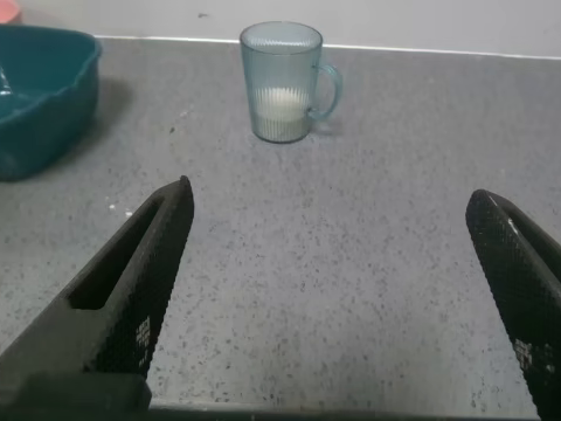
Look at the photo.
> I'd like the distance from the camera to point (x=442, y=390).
Approx. 0.249 metres
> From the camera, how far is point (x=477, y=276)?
Approx. 0.312 metres
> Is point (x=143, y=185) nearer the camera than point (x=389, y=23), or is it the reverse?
Point (x=143, y=185)
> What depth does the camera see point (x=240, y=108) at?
Approx. 0.494 metres
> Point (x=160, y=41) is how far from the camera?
Approx. 0.637 metres
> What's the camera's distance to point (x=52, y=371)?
Approx. 0.065 metres
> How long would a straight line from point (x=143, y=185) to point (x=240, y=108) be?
Approx. 0.172 metres
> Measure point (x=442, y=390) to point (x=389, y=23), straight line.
Approx. 0.548 metres
